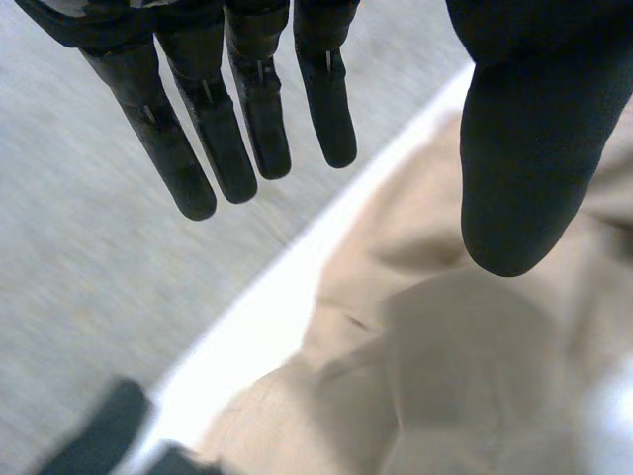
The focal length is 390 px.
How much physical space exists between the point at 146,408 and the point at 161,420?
0.249 feet

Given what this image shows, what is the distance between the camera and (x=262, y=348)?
428 mm

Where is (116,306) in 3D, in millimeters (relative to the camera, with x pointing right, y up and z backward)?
(-311, -101, -596)

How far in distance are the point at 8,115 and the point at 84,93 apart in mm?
103

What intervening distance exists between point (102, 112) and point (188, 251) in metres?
0.25

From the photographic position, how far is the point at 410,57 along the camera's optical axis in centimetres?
79.3

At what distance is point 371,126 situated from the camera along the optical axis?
2.493 feet

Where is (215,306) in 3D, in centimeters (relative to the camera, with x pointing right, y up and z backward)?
(-17.2, -11.0, -65.2)

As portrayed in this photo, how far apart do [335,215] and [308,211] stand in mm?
71

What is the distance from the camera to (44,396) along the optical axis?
562 mm

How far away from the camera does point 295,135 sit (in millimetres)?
703

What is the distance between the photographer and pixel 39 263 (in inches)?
21.99

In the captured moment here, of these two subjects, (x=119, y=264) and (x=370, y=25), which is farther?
(x=370, y=25)

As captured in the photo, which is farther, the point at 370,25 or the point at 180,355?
the point at 370,25

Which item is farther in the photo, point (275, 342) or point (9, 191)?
point (9, 191)

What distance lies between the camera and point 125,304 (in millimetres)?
601

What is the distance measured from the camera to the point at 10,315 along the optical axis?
1.791ft

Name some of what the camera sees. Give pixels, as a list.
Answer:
- tan cloth (475, 376)
